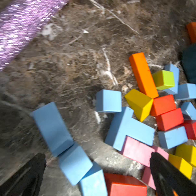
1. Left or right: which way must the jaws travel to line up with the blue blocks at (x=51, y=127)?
left
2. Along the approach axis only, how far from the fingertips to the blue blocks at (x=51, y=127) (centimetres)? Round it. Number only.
4
